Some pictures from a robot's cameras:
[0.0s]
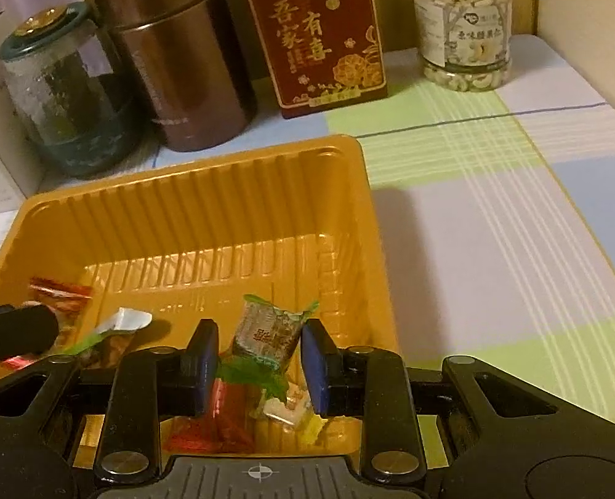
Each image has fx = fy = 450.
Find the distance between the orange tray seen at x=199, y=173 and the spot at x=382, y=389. 10.0 inches
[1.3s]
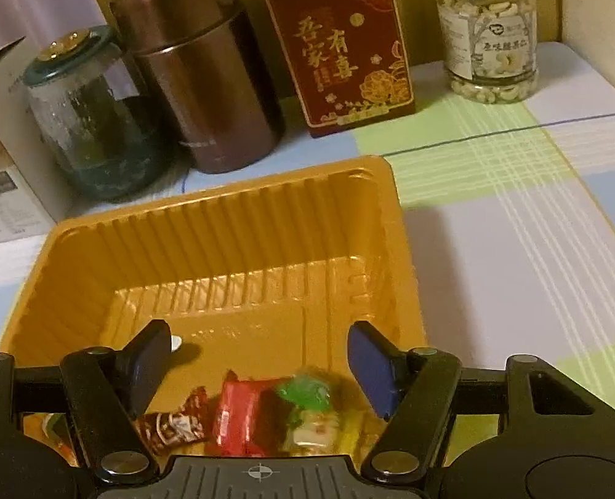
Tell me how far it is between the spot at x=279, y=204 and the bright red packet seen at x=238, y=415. 5.6 inches
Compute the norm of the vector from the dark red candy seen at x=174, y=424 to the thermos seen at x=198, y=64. 11.2 inches
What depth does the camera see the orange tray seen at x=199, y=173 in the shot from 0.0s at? 12.1 inches
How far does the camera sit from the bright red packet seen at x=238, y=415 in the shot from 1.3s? 9.3 inches
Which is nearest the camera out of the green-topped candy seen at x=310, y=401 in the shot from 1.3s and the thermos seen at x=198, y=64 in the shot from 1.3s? the green-topped candy
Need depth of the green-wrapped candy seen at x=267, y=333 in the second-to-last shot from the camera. 5.5 inches
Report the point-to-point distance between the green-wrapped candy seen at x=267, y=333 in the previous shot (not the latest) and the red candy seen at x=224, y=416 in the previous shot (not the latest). 4.6 inches
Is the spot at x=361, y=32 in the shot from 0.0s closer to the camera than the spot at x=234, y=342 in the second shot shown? no
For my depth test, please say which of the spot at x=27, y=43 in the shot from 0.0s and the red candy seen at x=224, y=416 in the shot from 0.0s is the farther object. the spot at x=27, y=43 in the shot from 0.0s
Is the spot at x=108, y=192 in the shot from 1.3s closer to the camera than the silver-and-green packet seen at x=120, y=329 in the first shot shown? no
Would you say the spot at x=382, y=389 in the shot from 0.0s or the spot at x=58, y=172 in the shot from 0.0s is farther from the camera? the spot at x=58, y=172 in the shot from 0.0s
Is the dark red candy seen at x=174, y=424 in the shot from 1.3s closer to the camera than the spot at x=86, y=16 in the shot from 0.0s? yes
